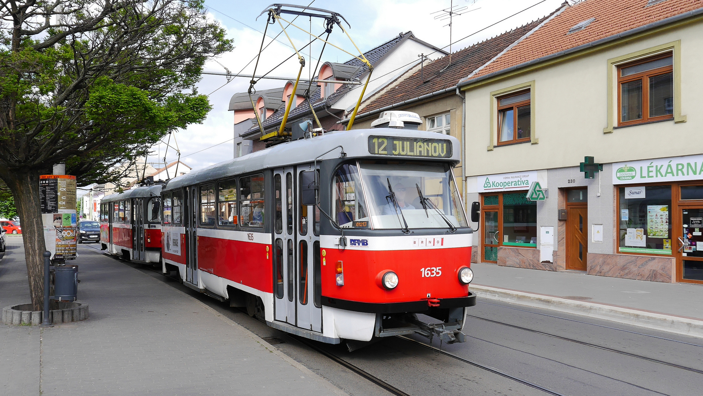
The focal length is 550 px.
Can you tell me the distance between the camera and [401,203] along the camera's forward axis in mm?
6699

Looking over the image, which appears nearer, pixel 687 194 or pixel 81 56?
pixel 81 56

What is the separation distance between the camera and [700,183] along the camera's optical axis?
13352 millimetres

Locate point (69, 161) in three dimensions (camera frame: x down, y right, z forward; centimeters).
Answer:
(-101, -779, 1531)

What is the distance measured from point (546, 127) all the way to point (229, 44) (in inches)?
411

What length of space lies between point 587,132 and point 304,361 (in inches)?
482

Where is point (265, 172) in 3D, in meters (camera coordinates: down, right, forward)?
(-0.38, -1.28, 8.22)

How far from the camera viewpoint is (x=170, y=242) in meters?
13.9

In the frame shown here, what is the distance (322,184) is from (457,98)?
15.1 m

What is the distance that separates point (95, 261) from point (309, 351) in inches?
712

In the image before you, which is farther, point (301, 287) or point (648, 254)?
point (648, 254)

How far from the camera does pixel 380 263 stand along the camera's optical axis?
6.34m

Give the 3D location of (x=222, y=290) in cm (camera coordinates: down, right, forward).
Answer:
(169, -236, 1014)

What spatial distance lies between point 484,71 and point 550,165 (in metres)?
4.66

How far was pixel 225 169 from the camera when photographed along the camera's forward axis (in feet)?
32.9

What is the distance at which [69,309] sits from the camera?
9.00 meters

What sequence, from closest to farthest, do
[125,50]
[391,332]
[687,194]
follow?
[391,332], [125,50], [687,194]

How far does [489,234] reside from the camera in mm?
19703

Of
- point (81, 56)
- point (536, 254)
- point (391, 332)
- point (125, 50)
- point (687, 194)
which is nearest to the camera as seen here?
point (391, 332)

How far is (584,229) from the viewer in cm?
1648

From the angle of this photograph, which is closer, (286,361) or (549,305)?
(286,361)

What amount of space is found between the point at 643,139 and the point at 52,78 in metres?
13.7

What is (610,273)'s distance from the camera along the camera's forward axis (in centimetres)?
1521
